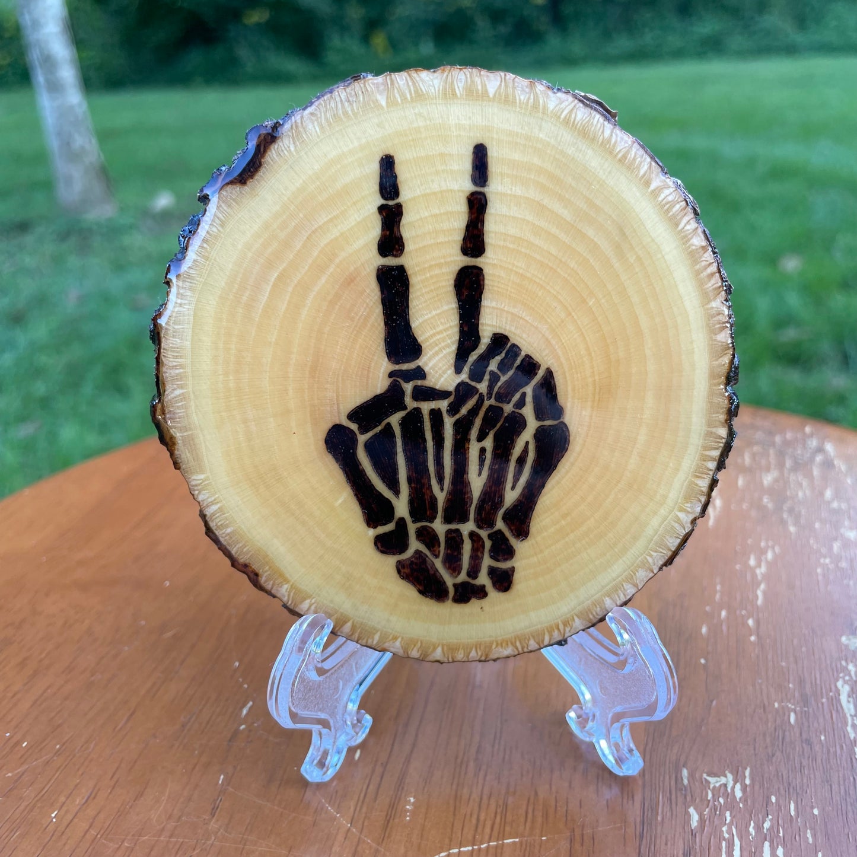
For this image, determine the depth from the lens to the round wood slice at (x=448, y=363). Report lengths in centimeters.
20.3 cm from the camera.
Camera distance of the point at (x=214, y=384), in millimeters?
Its depth is about 197 mm.
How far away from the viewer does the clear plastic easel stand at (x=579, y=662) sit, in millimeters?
Around 224 mm.
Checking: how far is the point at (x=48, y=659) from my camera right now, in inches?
About 9.5 in from the camera.
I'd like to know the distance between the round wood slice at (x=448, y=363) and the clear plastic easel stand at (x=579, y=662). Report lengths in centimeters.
~6.4 cm
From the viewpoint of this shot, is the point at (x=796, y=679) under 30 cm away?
yep
